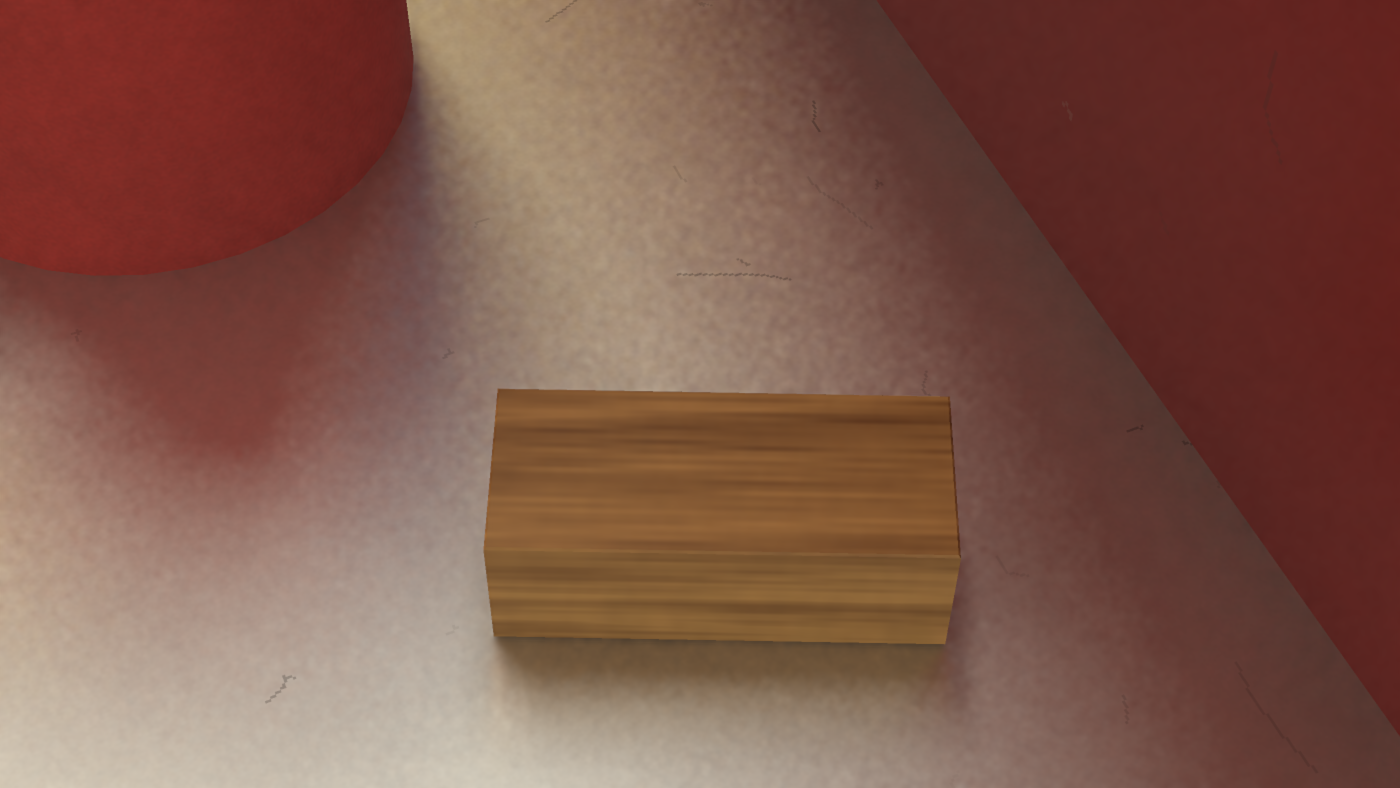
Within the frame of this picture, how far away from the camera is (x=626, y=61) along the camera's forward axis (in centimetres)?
36.9

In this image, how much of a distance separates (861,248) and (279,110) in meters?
0.090

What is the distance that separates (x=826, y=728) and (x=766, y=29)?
5.22 inches

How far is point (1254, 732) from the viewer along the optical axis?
0.962ft

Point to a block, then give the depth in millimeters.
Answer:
[722, 516], 287 millimeters

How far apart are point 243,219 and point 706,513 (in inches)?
3.75

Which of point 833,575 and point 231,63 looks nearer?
point 833,575

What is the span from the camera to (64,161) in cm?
32.0

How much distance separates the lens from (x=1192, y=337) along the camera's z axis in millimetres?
312

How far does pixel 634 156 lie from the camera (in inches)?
14.01

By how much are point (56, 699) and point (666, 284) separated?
0.108 meters

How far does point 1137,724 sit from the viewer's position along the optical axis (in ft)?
0.964

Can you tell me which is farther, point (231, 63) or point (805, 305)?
point (805, 305)

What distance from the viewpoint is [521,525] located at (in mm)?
286

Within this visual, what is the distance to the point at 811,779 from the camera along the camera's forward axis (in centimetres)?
28.9

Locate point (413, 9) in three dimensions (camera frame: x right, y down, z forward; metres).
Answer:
(-0.048, -0.065, 0.376)

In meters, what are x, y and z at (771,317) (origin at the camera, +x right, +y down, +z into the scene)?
(0.011, -0.011, 0.336)

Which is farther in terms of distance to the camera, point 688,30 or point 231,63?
point 688,30
